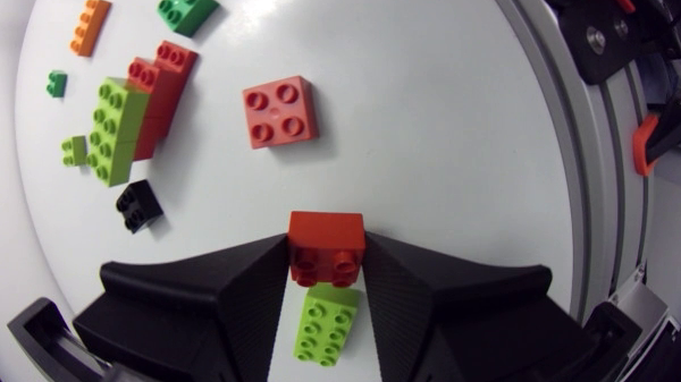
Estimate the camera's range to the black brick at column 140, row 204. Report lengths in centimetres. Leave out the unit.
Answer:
14.5
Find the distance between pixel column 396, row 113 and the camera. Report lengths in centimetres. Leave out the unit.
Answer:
12.7
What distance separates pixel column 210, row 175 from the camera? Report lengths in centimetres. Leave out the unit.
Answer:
14.9
